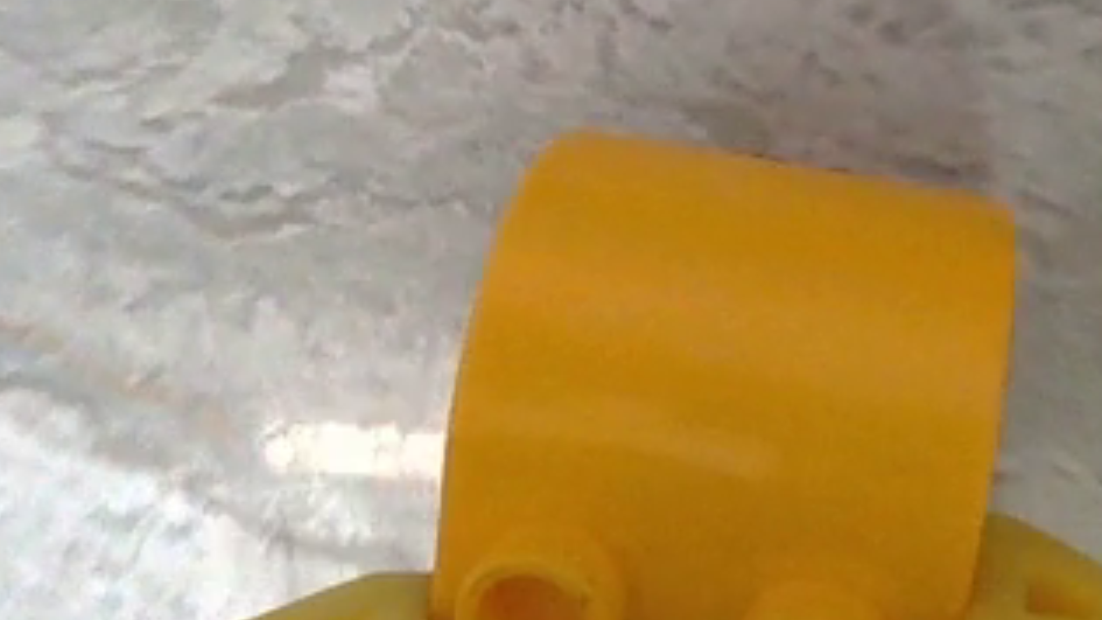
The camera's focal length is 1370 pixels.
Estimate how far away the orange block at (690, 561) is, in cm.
8.0
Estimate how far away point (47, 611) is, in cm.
13.7
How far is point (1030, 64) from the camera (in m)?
0.108
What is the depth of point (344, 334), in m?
0.125
